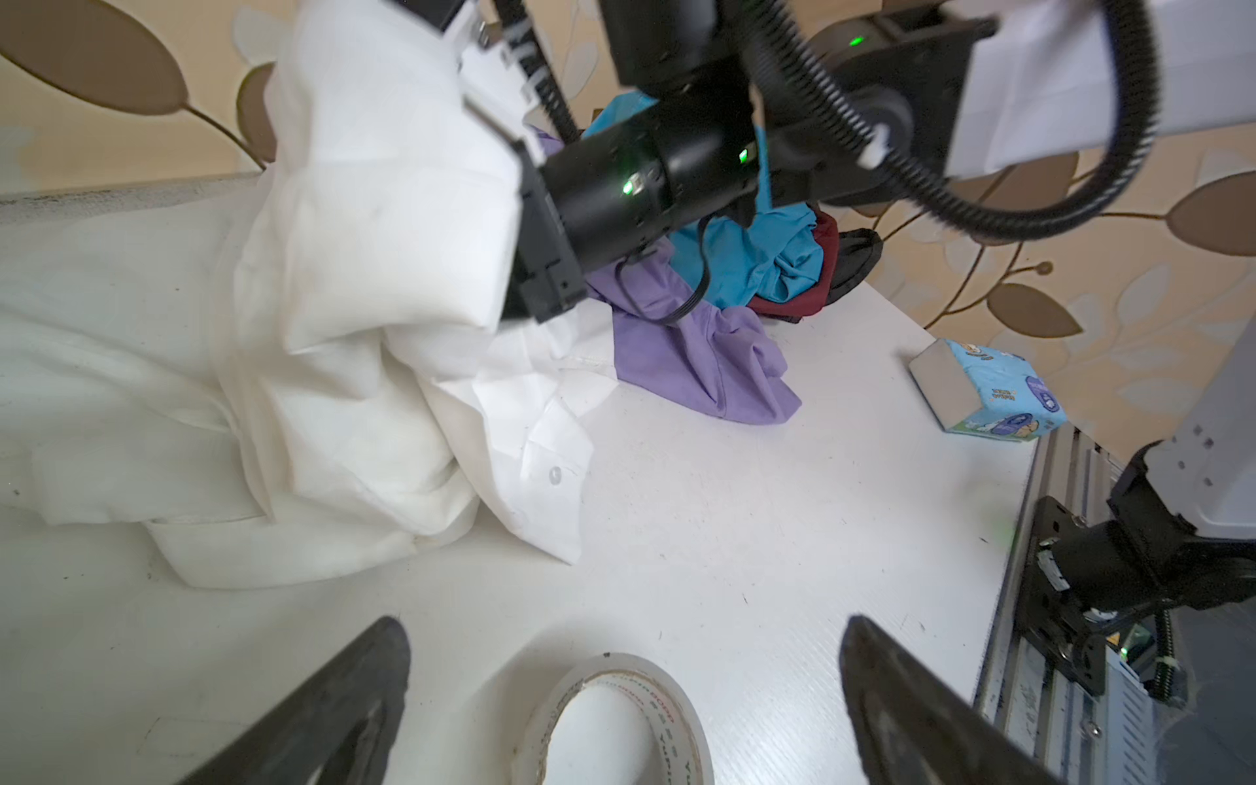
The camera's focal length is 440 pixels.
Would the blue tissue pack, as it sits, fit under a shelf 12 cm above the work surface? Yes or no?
Yes.
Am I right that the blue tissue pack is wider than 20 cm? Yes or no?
No.
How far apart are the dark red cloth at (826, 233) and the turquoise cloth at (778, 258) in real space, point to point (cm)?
10.0
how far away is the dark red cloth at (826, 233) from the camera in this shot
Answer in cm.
54.0
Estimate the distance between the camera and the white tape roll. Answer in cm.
22.2
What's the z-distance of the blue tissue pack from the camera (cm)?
47.8
